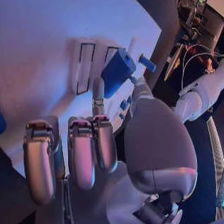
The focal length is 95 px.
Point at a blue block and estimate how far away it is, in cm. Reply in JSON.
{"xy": [118, 73], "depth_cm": 11.5}
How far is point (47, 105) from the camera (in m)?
0.099
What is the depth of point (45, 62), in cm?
7.4
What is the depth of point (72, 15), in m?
0.069
